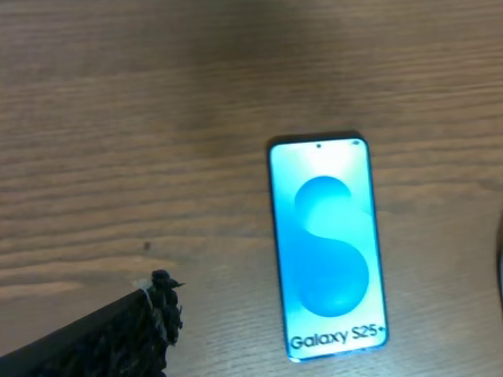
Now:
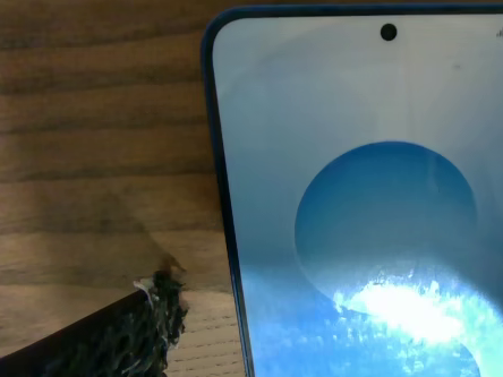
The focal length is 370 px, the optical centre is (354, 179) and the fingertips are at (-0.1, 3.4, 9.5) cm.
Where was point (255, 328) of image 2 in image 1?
[282, 242]
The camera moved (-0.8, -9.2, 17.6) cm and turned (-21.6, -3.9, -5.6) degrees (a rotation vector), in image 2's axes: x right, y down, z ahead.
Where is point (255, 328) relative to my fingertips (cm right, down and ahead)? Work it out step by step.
Match in image 1: (282, 242)
Lens distortion: small
Corrected for the turn = (282, 242) rotated by (21.6, 3.9, 5.6) degrees = (309, 95)
Disparity in y = 95 − 328 = -233 px
Pixels from centre = 95 − 179 = -84 px
Depth = (focal length × move down − pixels from centre × move ahead) / disparity = (370 × (-9.2) − (-84) × 17.6) / (-233) = (-3404 − (-1478.4)) / (-233) = -1925.6 / (-233) = 8.3 cm
Right of the camera = (x − centre x) × depth / focal length = (255 − 354) × 8.3 / 370 = -2.2 cm
Down from the camera = (y − centre y) × depth / focal length = (328 − 179) × 8.3 / 370 = 3.3 cm
From the fingertips = (right, down, depth) − fingertips = (-2.2, 3.3, 8.3) − (-0.1, 3.4, 9.5) = (-2.1, -0.1, -1.2) cm
Between the fingers? maybe
